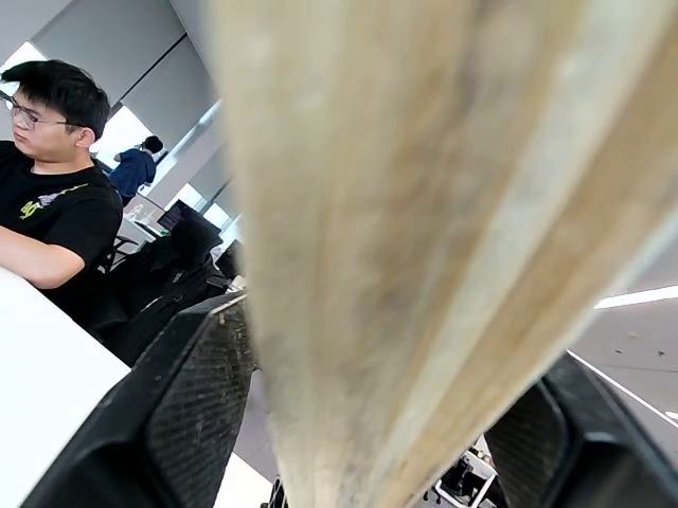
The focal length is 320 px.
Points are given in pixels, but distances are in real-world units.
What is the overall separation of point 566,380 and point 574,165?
0.122 ft

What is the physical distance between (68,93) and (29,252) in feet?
1.383

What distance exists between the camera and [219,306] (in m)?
0.074

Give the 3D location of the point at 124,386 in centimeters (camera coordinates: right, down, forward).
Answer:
(-3.9, 2.0, 5.6)

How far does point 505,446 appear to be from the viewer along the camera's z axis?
68mm

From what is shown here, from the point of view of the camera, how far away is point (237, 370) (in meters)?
0.076

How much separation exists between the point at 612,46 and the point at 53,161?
122.8 cm

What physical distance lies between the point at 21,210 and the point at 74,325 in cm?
42.9

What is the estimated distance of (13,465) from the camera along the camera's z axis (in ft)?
1.142

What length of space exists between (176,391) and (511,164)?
0.219 ft

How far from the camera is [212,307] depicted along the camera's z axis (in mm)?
74

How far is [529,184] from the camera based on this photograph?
0.165 ft

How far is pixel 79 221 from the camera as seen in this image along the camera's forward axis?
0.877m

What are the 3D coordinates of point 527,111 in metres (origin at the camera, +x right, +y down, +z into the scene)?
(0.030, -0.028, 0.055)

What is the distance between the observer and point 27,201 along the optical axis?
0.876 m

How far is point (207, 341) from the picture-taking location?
6.5 centimetres

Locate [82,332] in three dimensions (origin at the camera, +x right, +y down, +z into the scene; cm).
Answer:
(-59.3, 12.8, 71.3)
